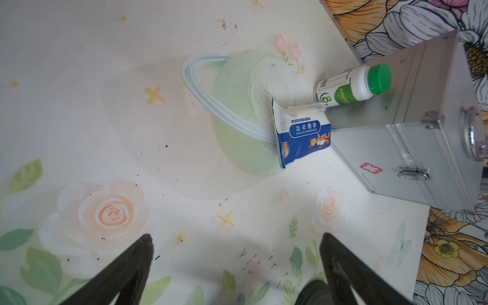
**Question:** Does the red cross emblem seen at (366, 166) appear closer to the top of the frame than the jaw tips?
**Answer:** Yes.

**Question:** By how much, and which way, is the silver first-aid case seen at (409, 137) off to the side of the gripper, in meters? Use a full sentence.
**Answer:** I need to move sideways to line up with the silver first-aid case seen at (409, 137), and the move is 0.242 m right.

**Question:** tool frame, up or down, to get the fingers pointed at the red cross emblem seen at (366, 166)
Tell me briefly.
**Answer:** You'd move down.

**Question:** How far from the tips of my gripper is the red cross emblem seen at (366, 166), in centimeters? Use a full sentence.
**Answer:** The gap between the jaw tips and the red cross emblem seen at (366, 166) is about 37.2 cm.

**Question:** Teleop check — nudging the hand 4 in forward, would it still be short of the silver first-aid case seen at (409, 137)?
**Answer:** yes

